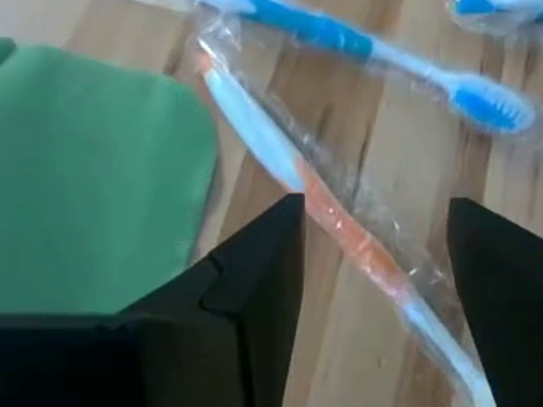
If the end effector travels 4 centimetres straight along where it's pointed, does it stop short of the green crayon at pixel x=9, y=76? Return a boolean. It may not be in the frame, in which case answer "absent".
absent
At which pixel can you see an orange-handled wrapped toothbrush, and how far away, in centimetres? It may not be in the frame, in which case answer "absent".
x=344, y=220, 19 centimetres
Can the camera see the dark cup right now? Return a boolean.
false
